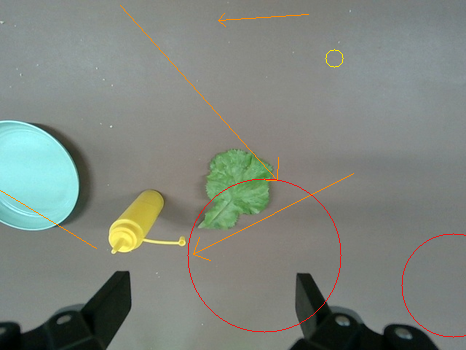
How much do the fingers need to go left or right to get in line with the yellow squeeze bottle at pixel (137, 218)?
Left: 127 mm

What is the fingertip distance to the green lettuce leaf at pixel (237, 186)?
336 mm

